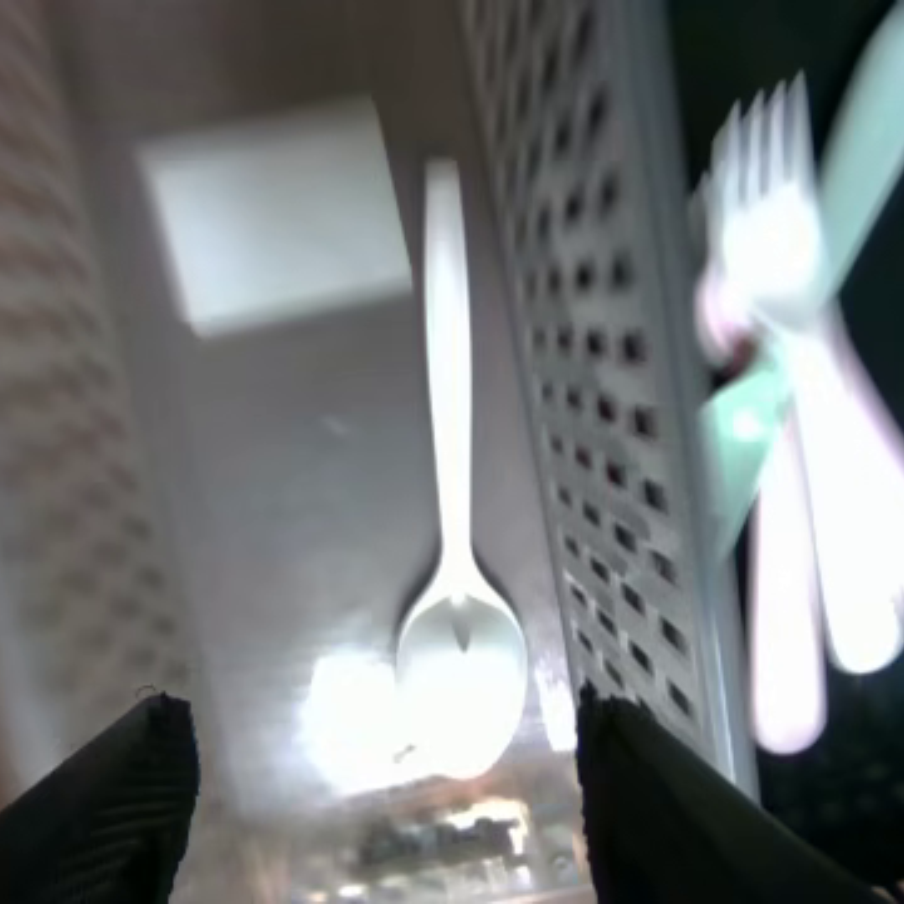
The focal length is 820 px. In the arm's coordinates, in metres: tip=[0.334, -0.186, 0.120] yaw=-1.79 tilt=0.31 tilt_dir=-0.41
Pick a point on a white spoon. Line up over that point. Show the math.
White spoon: at (463, 649)
Where the gripper would land: (345, 503)
Gap right in the picture ≈ 0.034 m
Gap up in the picture ≈ -0.043 m
Picture right, in the arm's axes = (cos(yaw), sin(yaw)) = (cos(-1.79), sin(-1.79)) = (-0.217, -0.976)
Picture up, in the arm's axes = (-sin(yaw), cos(yaw)) = (0.976, -0.217)
Move = gap right · picture right + gap up · picture up = 0.034 · (-0.217, -0.976) + (-0.043) · (0.976, -0.217) = (-0.049, -0.024) m
New position = tip + move = (0.334, -0.186) + (-0.049, -0.024) = (0.285, -0.210) m
Distance to move = √((-0.049)² + (-0.024)²) = 0.055 m
Lined up before moving (within 0.02 m)? 0.055 ≥ 0.02, so no
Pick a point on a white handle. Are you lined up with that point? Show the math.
White handle: at (448, 234)
Where the gripper would land: (345, 503)
Gap right in the picture ≈ 0.026 m
Gap up in the picture ≈ 0.073 m
Picture right, in the arm's axes = (cos(yaw), sin(yaw)) = (cos(-1.79), sin(-1.79)) = (-0.217, -0.976)
Picture up, in the arm's axes = (-sin(yaw), cos(yaw)) = (0.976, -0.217)
Move = gap right · picture right + gap up · picture up = 0.026 · (-0.217, -0.976) + 0.073 · (0.976, -0.217) = (0.066, -0.041) m
New position = tip + move = (0.334, -0.186) + (0.066, -0.041) = (0.400, -0.227) m
Distance to move = √(0.066² + (-0.041)²) = 0.078 m
Lined up (within 0.02 m)? 0.078 ≥ 0.02, so no
